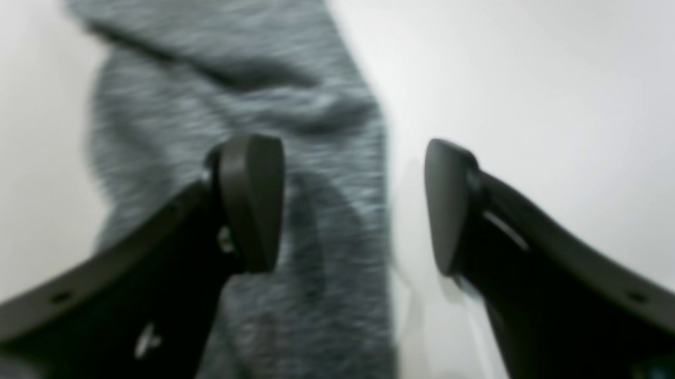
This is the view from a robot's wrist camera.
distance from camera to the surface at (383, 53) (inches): 5.0
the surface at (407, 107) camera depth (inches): 4.8
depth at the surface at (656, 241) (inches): 3.8
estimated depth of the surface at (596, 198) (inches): 4.1
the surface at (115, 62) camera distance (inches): 5.5
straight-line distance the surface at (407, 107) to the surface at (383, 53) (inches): 1.0
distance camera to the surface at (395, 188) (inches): 4.4
